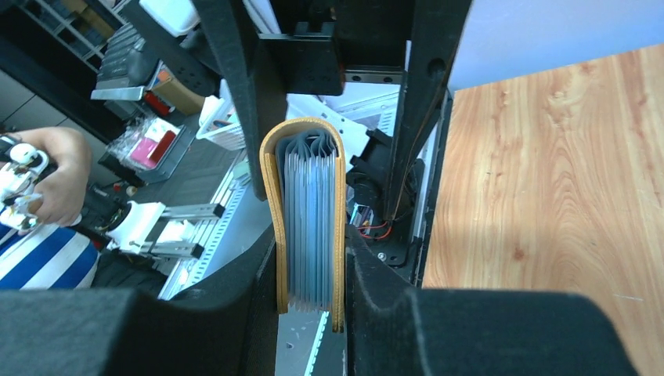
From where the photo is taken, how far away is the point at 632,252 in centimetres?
35.2

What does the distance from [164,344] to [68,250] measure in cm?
107.3

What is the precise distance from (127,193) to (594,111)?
4.14 metres

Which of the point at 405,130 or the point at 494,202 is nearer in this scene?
the point at 405,130

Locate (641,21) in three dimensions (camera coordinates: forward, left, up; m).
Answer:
(0.492, -0.459, 0.241)

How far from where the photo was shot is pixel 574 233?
1.283 ft

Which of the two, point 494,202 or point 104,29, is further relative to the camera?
point 104,29

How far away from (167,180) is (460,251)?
339.0cm

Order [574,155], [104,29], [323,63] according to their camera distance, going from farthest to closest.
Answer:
[104,29] → [574,155] → [323,63]

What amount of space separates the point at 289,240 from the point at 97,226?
0.99 meters

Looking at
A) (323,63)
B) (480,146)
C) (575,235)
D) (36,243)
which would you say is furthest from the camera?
(36,243)

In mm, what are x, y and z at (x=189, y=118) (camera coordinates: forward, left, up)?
(4005, 1668, 803)

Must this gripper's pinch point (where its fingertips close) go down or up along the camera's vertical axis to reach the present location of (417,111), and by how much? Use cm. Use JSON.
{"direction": "up", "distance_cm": 5.4}

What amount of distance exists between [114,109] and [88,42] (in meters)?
0.82

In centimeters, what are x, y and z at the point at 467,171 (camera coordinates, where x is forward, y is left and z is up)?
(52.5, -21.6, 2.2)

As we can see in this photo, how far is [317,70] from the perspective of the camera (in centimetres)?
19.8

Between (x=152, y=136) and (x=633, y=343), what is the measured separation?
3.81 metres

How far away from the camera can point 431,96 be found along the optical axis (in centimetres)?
15.3

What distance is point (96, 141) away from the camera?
3.72 metres

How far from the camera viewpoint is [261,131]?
0.18 meters

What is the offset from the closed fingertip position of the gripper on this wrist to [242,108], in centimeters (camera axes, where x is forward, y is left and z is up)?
(2.6, 3.9, 6.0)

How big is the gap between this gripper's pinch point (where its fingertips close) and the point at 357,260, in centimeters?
5.5

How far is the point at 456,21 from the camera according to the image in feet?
0.43

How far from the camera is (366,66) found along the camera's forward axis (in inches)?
7.90

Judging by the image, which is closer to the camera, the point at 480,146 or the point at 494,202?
the point at 494,202

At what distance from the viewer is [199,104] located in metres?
3.89

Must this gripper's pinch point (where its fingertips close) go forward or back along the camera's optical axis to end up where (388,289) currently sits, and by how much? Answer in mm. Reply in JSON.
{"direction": "back", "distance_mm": 77}
